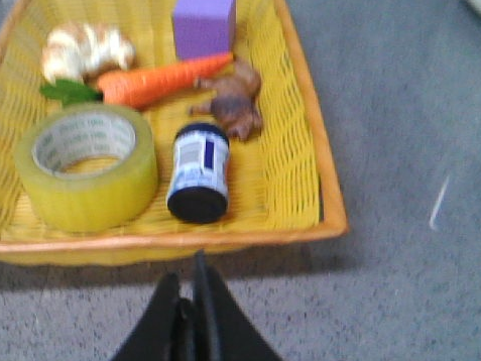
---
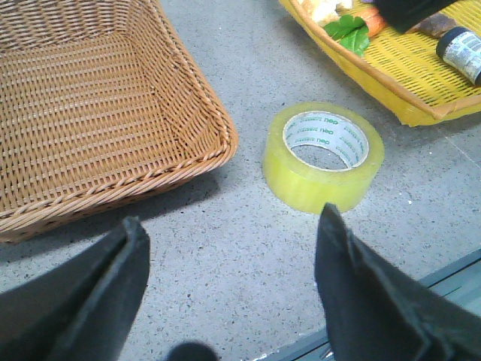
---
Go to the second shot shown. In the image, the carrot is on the right.
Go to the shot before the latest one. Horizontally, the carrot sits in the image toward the left.
